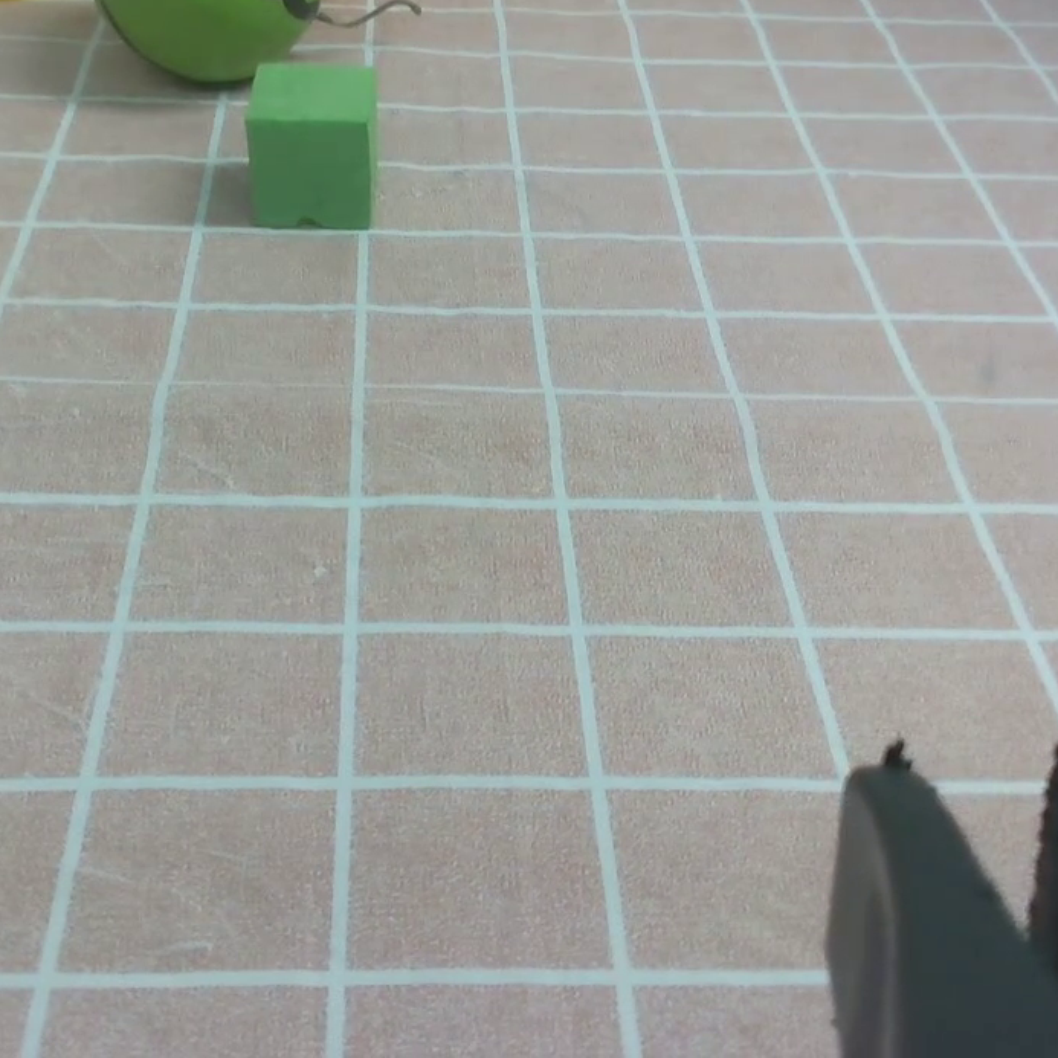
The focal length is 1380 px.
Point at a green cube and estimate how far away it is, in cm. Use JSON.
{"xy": [312, 144], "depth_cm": 39.1}
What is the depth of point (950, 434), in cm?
34.6
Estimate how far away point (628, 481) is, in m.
0.329
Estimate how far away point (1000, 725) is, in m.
0.279
